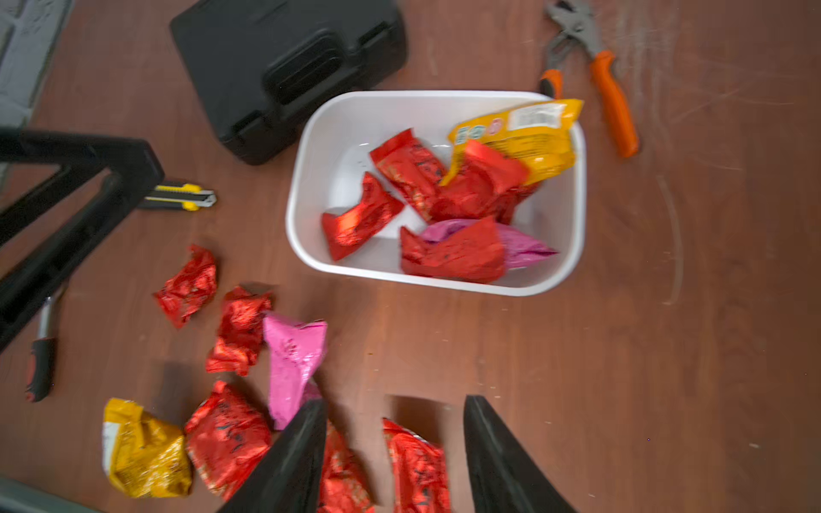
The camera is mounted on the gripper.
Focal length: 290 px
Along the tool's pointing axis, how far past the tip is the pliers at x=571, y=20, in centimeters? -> 34.2 centimeters
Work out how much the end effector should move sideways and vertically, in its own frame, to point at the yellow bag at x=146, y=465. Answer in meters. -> 0.228 meters left, 0.190 meters down
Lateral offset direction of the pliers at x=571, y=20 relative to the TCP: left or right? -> Right
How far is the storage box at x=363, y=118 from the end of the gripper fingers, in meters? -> 0.273 meters
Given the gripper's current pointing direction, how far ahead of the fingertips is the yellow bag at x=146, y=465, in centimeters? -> 8.8 centimeters
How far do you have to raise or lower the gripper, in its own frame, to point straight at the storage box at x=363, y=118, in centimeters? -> 7.0 centimeters up
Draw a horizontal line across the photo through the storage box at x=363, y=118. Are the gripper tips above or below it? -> Below
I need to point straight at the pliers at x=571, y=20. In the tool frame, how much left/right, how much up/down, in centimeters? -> 19.5 centimeters right, 16.3 centimeters up
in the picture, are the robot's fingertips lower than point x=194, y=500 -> No
